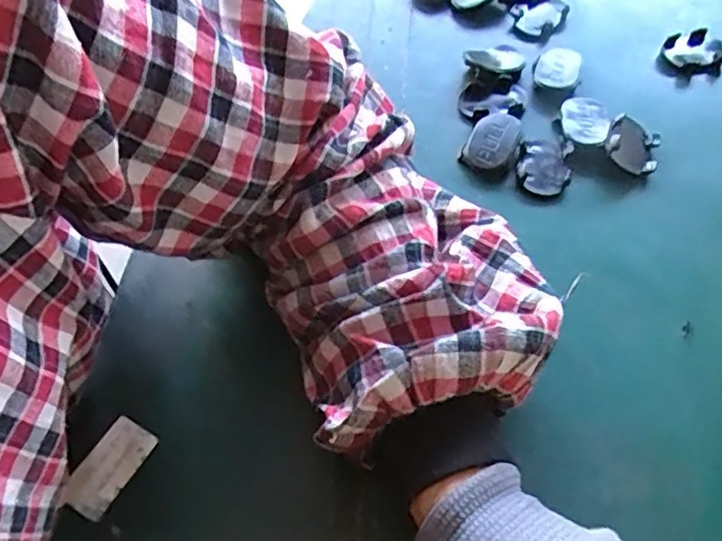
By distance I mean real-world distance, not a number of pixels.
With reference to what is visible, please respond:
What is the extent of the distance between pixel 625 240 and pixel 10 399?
0.31 metres

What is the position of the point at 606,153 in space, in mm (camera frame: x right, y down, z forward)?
(145, -69, 368)

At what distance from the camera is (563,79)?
0.40 m

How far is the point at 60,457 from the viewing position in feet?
0.79

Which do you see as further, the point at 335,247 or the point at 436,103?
the point at 436,103

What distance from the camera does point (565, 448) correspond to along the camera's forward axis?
0.940 ft

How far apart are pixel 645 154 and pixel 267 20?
0.812 ft

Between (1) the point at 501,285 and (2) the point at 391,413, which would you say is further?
(1) the point at 501,285

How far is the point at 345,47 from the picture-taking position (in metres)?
0.29

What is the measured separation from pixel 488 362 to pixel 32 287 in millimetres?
162

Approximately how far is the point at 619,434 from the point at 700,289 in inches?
3.83

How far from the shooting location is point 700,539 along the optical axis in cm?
26.6

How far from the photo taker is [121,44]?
7.62 inches

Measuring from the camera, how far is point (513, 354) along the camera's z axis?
0.23m

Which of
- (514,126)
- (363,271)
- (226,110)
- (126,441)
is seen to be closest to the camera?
(226,110)

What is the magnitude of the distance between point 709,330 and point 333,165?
21.0 cm

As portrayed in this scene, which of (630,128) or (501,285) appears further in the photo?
(630,128)

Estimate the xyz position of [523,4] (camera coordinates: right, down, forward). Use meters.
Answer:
(0.118, -0.193, 0.454)

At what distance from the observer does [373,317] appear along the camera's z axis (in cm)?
25.5

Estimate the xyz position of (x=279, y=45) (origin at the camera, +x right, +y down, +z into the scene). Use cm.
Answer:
(-3.3, -9.2, 25.6)

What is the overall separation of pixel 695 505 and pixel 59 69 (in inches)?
11.68

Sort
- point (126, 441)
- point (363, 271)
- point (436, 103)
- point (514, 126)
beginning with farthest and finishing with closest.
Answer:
1. point (436, 103)
2. point (514, 126)
3. point (126, 441)
4. point (363, 271)

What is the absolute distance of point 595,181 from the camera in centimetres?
37.2
